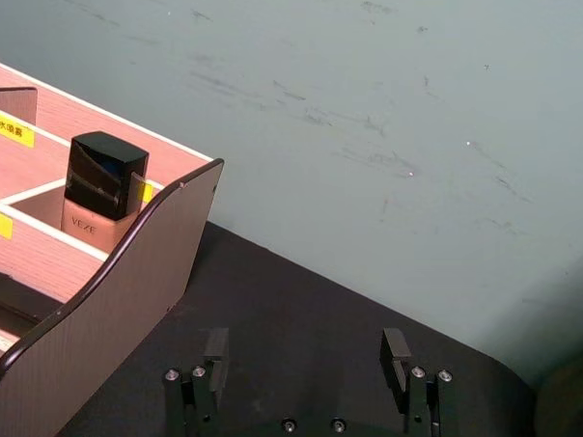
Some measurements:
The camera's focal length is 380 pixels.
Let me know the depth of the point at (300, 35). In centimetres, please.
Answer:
39
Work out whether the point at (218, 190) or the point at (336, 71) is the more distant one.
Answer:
point at (218, 190)
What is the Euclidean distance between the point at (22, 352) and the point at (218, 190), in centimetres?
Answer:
34
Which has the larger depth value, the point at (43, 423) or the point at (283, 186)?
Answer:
point at (283, 186)
